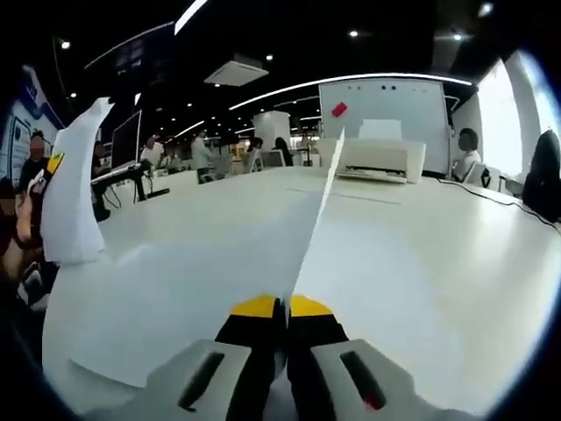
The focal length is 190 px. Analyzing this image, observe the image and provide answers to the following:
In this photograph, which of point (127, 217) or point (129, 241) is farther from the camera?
point (127, 217)

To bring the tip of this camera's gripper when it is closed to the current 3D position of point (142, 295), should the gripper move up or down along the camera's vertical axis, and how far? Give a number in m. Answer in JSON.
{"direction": "down", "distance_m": 0.021}

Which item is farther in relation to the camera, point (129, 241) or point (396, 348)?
point (129, 241)

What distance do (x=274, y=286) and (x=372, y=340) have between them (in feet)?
0.290

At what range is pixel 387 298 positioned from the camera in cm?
11.3

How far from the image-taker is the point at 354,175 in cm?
56.9

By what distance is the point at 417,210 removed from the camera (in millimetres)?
279

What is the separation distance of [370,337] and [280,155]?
2.974 metres

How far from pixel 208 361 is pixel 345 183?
559 mm

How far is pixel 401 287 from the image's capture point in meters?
0.120

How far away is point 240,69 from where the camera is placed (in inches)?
99.16

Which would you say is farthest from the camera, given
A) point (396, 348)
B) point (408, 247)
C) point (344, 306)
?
point (408, 247)

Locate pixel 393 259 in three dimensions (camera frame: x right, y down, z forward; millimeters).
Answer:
(114, 47, 159)

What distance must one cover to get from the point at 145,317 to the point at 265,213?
9.90 inches

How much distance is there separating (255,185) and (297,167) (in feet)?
1.748

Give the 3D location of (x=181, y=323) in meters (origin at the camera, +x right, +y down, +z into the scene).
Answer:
(-0.072, 0.080, 0.102)

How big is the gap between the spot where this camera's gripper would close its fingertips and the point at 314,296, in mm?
16

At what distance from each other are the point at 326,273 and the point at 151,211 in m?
0.451

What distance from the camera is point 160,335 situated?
0.087m

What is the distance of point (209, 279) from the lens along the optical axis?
154 millimetres

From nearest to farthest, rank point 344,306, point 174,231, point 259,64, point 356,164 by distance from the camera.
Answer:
point 344,306 → point 174,231 → point 356,164 → point 259,64

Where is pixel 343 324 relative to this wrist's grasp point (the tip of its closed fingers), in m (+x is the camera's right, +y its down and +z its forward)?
(0.029, 0.017, -0.028)

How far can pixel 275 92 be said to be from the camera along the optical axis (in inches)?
163.08

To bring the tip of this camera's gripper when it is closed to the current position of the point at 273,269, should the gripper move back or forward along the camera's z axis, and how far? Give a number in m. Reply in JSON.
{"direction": "forward", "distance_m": 0.040}

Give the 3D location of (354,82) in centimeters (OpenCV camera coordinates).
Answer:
(48.9, -87.2, 92.8)

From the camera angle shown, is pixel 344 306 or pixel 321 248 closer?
pixel 344 306

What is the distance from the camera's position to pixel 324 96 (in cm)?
109.1
